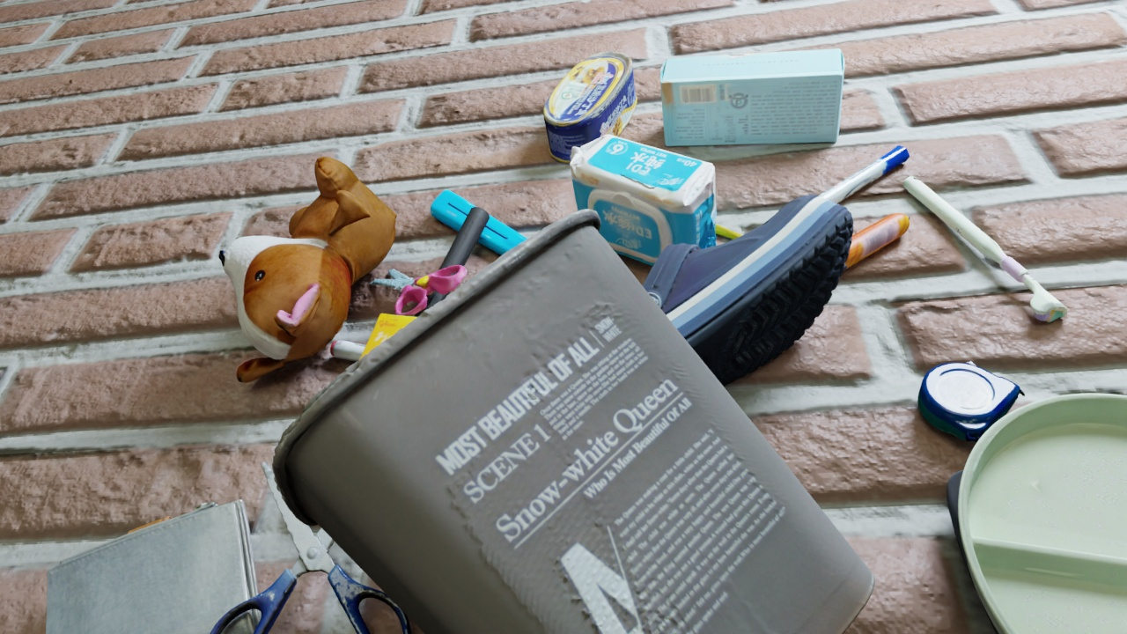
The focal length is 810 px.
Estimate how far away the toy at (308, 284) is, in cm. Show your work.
Edges: (236, 372), (395, 219)
Real span parallel to the image plane: about 18.9 cm
Span in the image = sqrt((395 - 236)^2 + (372 - 219)^2) = 221 px
Distance = focal length * real span / span in the image = 810 * 18.9 / 221 = 69.3 cm
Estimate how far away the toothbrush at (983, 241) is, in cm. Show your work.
Edges: (907, 177), (1058, 319)
Real span parallel to the image plane: about 16.8 cm
Span in the image = sqrt((1058 - 907)^2 + (319 - 177)^2) = 207 px
Distance = focal length * real span / span in the image = 810 * 16.8 / 207 = 65.7 cm
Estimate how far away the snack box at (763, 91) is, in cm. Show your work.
Edges: (661, 98), (842, 90)
Real span parallel to the image plane: about 17.9 cm
Span in the image = sqrt((842 - 661)^2 + (98 - 90)^2) = 181 px
Distance = focal length * real span / span in the image = 810 * 17.9 / 181 = 80.1 cm
